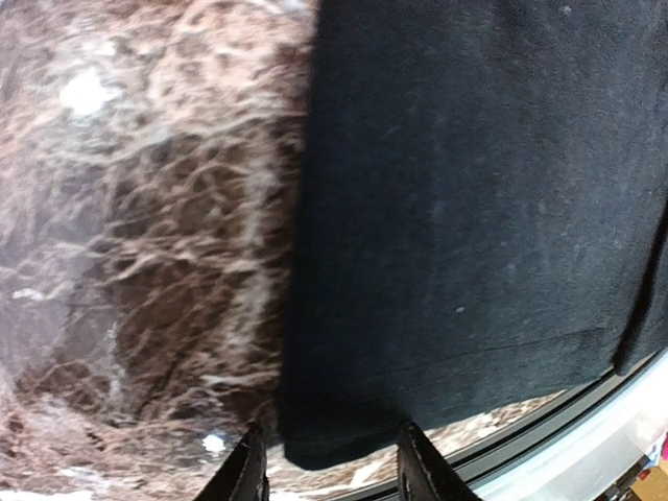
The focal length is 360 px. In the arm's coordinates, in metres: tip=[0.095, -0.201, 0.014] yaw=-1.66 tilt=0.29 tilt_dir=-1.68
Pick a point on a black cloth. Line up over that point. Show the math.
Black cloth: at (481, 260)
Where the gripper would land: (332, 437)
Offset right in the image ≈ 0.038 m
Offset up in the image ≈ 0.052 m
Image right, in the arm's axes = (cos(yaw), sin(yaw)) = (cos(-1.66), sin(-1.66)) = (-0.089, -0.996)
Image up, in the arm's axes = (-sin(yaw), cos(yaw)) = (0.996, -0.089)
Move = offset right × image right + offset up × image up = 0.038 × (-0.089, -0.996) + 0.052 × (0.996, -0.089) = (0.048, -0.042) m
Goal = tip + move = (0.095, -0.201) + (0.048, -0.042) = (0.143, -0.243) m
Distance to move = √(0.048² + (-0.042)²) = 0.064 m
Lined up before the move (within 0.02 m)? 0.064 ≥ 0.02, so no
